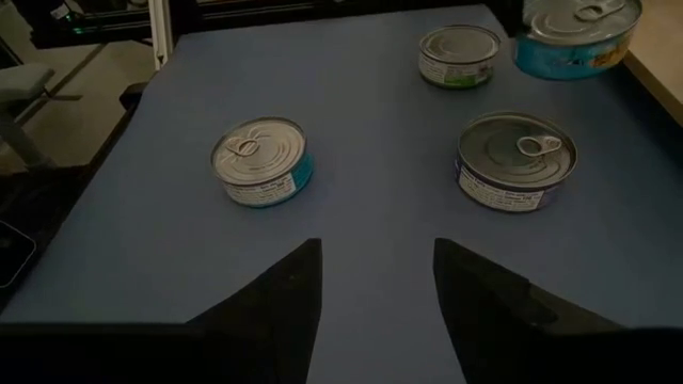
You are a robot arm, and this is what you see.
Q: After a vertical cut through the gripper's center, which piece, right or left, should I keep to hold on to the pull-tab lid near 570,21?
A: Right.
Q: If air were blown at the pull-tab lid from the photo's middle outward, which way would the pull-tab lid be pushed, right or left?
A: Right.
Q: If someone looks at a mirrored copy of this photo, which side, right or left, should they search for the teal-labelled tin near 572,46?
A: Left.
